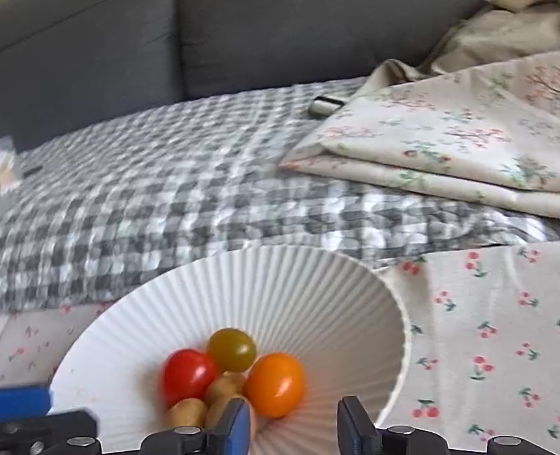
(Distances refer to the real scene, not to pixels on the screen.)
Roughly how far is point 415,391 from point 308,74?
64.3 cm

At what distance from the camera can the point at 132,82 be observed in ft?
2.963

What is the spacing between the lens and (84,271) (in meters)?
0.417

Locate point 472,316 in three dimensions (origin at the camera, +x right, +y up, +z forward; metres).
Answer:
(0.121, -0.054, 0.284)

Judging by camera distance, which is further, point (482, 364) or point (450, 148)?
point (450, 148)

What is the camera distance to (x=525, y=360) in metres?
0.241

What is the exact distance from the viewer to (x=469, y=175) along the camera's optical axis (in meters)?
0.355

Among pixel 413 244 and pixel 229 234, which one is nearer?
pixel 413 244

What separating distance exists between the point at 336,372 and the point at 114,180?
14.00 inches

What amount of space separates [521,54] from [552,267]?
1.039 feet

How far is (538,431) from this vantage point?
0.200 m

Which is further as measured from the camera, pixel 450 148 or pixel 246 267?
pixel 450 148

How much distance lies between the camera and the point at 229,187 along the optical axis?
0.435 m

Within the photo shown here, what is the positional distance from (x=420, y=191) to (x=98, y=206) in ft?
1.000

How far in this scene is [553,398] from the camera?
8.35 inches

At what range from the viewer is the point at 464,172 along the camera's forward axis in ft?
1.163

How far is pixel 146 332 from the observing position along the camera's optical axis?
32.1 cm

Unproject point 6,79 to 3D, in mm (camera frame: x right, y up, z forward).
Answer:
(-646, 371, 991)

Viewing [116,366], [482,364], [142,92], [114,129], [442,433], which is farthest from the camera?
[142,92]

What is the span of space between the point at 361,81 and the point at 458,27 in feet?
0.580

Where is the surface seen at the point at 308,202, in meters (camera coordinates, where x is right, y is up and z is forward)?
(0.022, 0.020, 0.388)

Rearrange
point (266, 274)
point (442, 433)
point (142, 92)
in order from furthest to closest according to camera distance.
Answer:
point (142, 92) → point (266, 274) → point (442, 433)

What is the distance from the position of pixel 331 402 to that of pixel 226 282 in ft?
0.449
